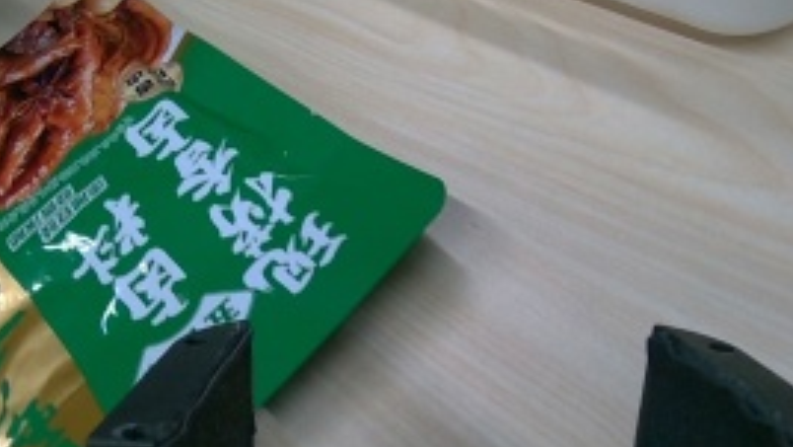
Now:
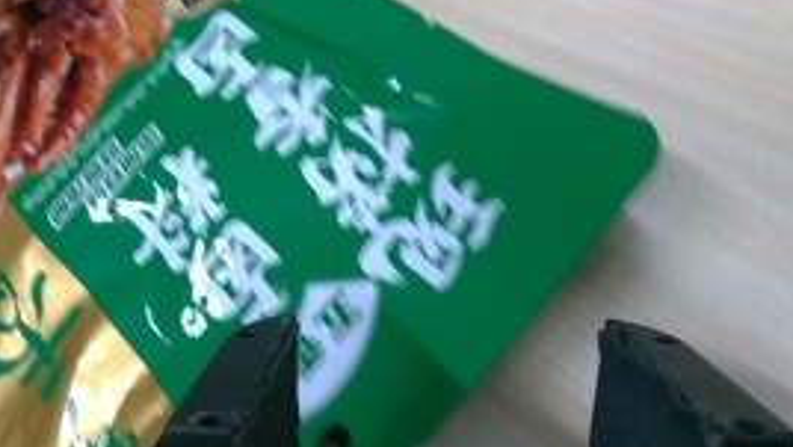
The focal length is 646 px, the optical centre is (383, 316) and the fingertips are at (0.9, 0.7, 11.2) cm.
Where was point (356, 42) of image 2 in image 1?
[261, 126]
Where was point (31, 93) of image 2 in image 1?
[7, 150]
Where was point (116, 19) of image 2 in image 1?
[84, 100]
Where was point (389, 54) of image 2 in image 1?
[283, 135]
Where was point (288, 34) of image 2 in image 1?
[212, 117]
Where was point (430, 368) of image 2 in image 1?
[279, 350]
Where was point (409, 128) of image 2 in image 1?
[291, 187]
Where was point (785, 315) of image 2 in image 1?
[540, 320]
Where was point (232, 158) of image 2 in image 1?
[158, 202]
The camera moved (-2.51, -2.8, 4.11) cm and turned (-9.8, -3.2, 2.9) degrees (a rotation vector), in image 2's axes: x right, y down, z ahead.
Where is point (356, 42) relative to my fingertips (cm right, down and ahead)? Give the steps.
Match in image 1: (261, 126)
Lens distortion: small
With the camera's turn undone = (261, 126) rotated by (9.8, 3.2, -2.9) degrees = (278, 7)
Parallax in x = 278 − 356 = -78 px
Pixels from centre = 278 − 383 = -105 px
Depth = (focal length × move right − pixels from centre × move ahead) ÷ parallax = (646 × (-2.51) − (-105) × 4.11) ÷ (-78) = (-1621.46 − (-431.55)) ÷ (-78) = -1189.91 ÷ (-78) = 15.3 cm
Right of the camera = (x − centre x) × depth ÷ focal length = (356 − 383) × 15.3 ÷ 646 = -0.6 cm
Down from the camera = (y − centre y) × depth ÷ focal length = (42 − 316) × 15.3 ÷ 646 = -6.5 cm
Offset = (right, down, depth) − fingertips = (-0.6, -6.5, 15.3) − (0.9, 0.7, 11.2) = (-1.5, -7.2, 4.1) cm
Between the fingers? no
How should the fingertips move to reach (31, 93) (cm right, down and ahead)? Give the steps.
Match in image 1: (7, 150)
Lens distortion: small
With the camera's turn undone = (7, 150) rotated by (9.8, 3.2, -2.9) degrees = (23, 53)
Parallax in y = 53 − 93 = -40 px
Pixels from centre = 53 − 316 = -263 px
Depth = (focal length × move down − pixels from centre × move ahead) ÷ parallax = (646 × (-2.8) − (-263) × 4.11) ÷ (-40) = (-1808.8 − (-1080.93)) ÷ (-40) = -727.87 ÷ (-40) = 18.2 cm
Right of the camera = (x − centre x) × depth ÷ focal length = (31 − 383) × 18.2 ÷ 646 = -9.9 cm
Down from the camera = (y − centre y) × depth ÷ focal length = (93 − 316) × 18.2 ÷ 646 = -6.3 cm
Offset = (right, down, depth) − fingertips = (-9.9, -6.3, 18.2) − (0.9, 0.7, 11.2) = (-10.8, -7.0, 7.0) cm
Between the fingers? no
